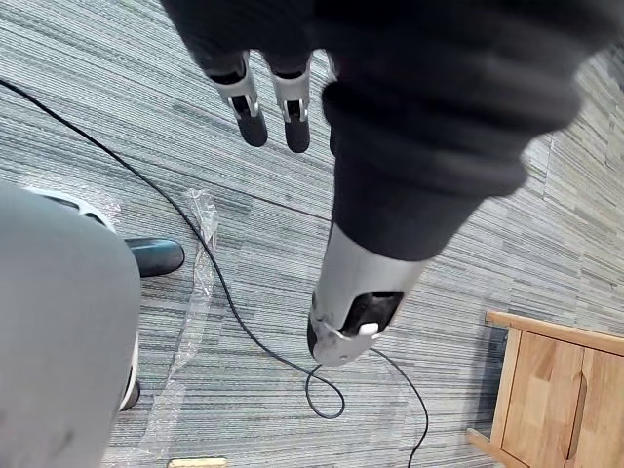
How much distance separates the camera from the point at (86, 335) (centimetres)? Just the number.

16.4

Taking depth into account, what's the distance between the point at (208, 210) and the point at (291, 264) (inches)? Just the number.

7.7

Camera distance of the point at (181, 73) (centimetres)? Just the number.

54.0

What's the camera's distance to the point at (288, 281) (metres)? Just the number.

0.618

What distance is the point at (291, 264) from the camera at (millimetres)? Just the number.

622

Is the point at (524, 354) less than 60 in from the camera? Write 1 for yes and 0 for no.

1

